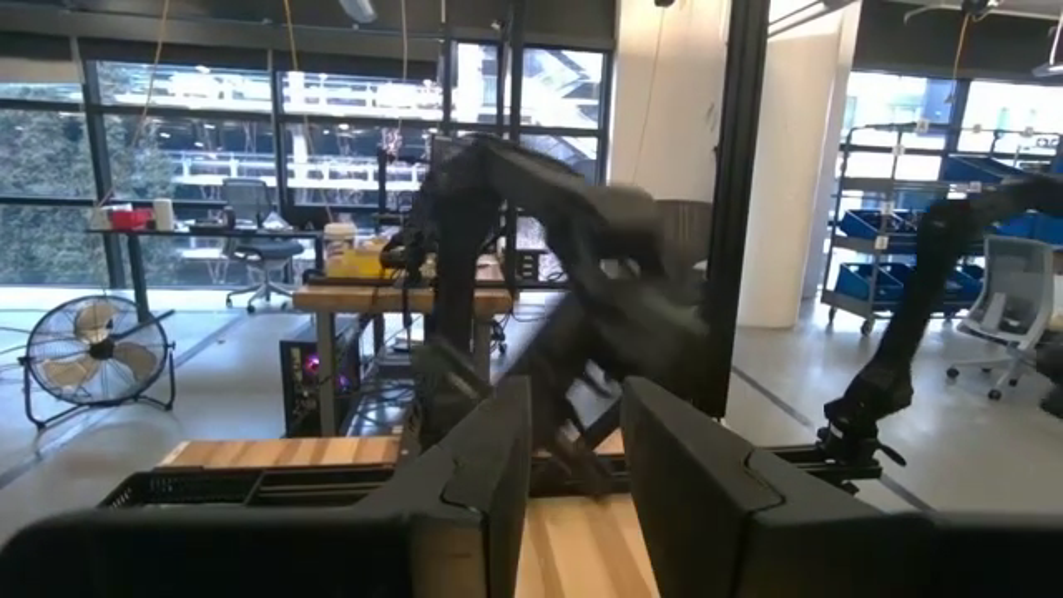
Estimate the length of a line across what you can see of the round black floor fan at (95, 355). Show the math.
Actual span: about 59.5 cm
Edge pixels: (87, 298), (103, 406)
Apparent span = sqrt((103 - 87)^2 + (406 - 298)^2) = 109 px
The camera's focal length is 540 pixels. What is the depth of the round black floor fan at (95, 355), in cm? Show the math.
Distance = focal length * actual span / apparent span = 540 * 59.5 / 109 = 294.8 cm
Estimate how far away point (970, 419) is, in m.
3.06
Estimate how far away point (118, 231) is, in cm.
392.8
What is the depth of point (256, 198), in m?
4.25
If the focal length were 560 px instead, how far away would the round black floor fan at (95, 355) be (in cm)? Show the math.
Distance = focal length * actual span / apparent span = 560 * 59.5 / 109 = 305.7 cm
